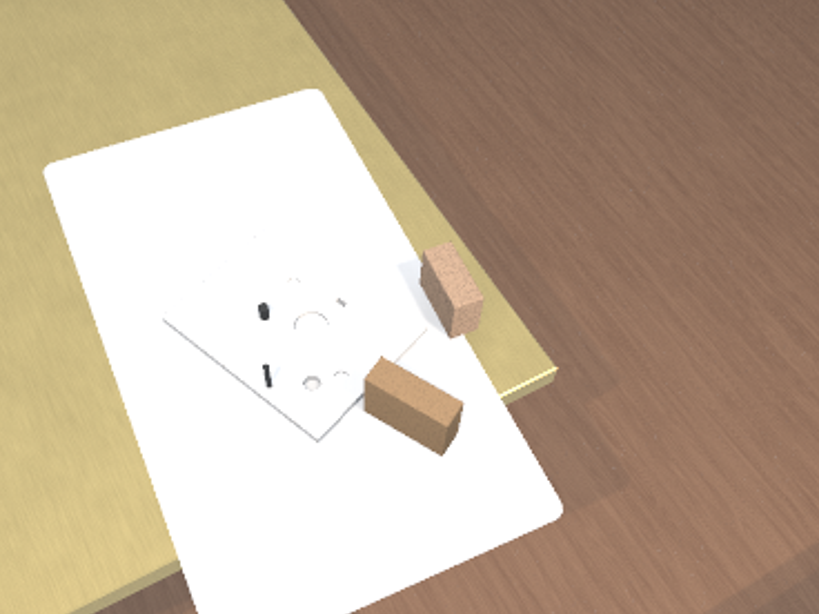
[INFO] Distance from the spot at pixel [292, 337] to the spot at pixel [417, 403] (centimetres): 16.0
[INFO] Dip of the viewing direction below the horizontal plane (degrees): 56
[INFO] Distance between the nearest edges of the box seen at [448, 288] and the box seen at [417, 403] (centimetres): 8.3
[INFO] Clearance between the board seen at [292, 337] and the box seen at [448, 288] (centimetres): 1.7
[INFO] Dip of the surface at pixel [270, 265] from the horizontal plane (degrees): 0
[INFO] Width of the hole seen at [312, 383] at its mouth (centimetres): 1.7
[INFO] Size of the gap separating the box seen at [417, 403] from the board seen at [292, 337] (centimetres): 0.7
